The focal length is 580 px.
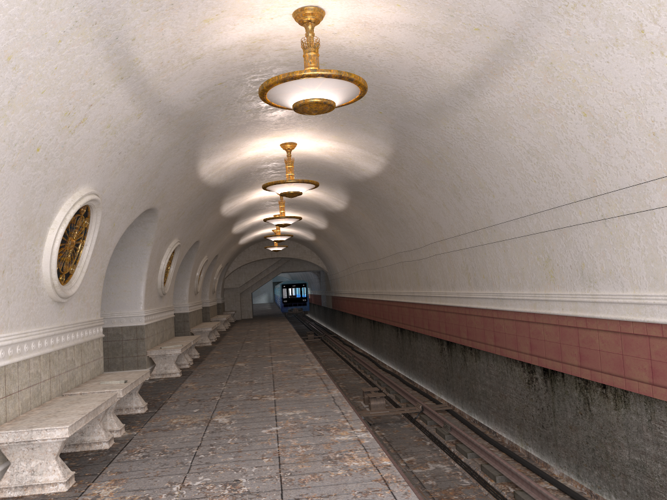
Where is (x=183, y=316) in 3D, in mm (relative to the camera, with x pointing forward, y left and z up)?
(16261, 4227, -1879)

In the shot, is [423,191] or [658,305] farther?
[423,191]

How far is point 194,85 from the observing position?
6.24 meters

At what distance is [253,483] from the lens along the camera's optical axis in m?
4.41

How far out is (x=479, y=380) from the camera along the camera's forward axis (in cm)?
975

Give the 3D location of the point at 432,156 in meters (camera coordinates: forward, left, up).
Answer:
(8.41, -1.44, 1.36)

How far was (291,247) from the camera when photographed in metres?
29.3

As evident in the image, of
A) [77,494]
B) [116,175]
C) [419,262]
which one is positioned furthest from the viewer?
[419,262]

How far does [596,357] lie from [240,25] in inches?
193

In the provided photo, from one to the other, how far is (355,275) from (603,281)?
15561 millimetres

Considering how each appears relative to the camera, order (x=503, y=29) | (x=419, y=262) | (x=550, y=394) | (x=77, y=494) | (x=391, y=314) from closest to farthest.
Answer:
(x=77, y=494) → (x=503, y=29) → (x=550, y=394) → (x=419, y=262) → (x=391, y=314)

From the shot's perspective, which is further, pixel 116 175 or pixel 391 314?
pixel 391 314

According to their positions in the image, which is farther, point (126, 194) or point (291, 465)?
point (126, 194)

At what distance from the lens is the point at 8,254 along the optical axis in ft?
15.7

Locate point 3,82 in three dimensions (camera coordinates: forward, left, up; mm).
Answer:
(3746, 2140, 1088)

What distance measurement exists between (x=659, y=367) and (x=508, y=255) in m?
3.05

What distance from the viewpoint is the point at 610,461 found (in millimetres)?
6086

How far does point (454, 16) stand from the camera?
5.07m

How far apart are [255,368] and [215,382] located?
60.7 inches

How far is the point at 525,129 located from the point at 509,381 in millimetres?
4142

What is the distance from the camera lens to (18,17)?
3.46 meters

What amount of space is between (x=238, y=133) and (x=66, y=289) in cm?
373

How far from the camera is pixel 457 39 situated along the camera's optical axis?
5.39 metres
